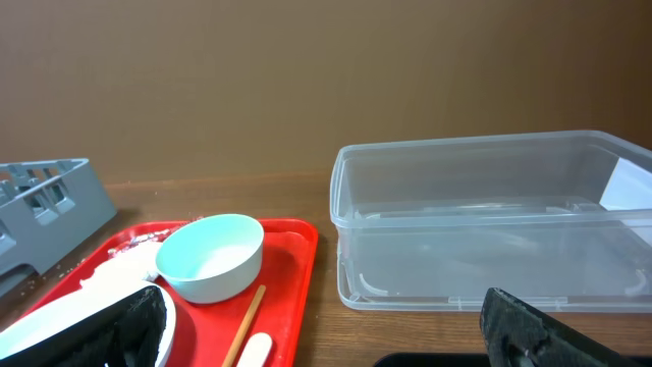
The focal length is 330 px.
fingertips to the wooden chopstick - Left: 75 mm, down: 181 mm and forward: 150 mm.
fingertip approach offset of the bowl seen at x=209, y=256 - 255 mm.
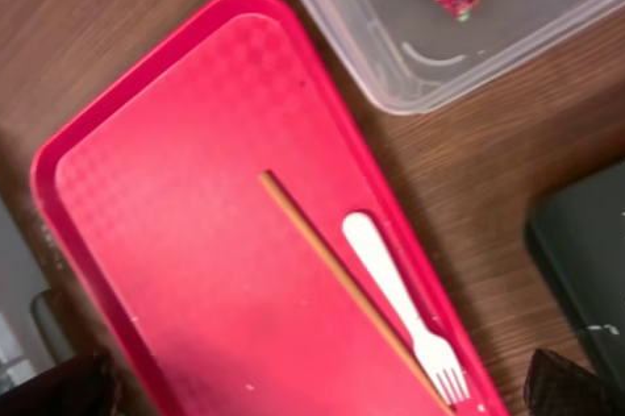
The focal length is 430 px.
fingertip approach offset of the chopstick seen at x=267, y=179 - 238 mm.
